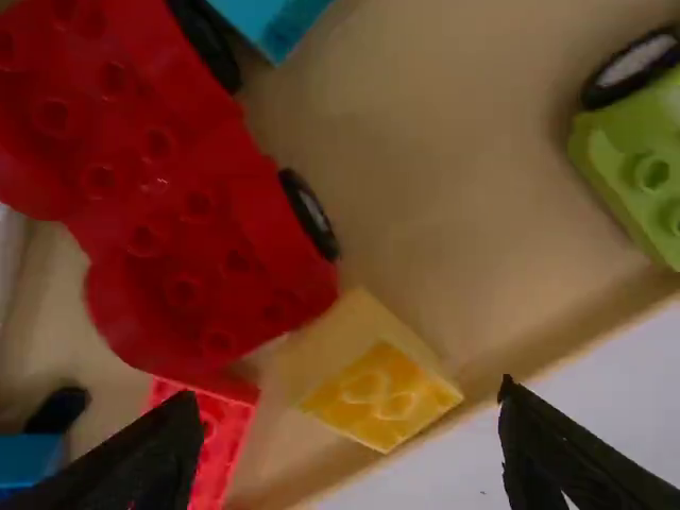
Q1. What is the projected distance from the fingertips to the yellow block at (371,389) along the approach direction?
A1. 1.6 centimeters.

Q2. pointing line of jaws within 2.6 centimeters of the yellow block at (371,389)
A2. Yes.

